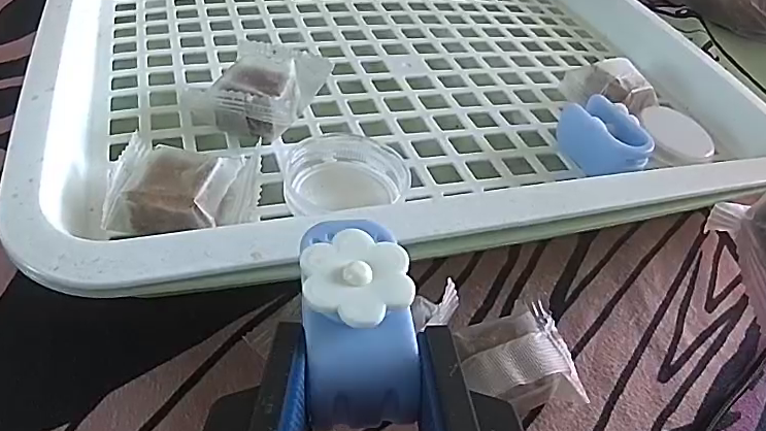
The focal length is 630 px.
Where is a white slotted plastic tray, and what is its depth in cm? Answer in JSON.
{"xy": [447, 38], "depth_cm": 31.4}
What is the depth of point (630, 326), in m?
0.193
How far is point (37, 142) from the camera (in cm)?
17.2
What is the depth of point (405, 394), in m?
0.108
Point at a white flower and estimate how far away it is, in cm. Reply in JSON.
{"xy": [356, 280], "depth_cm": 11.7}
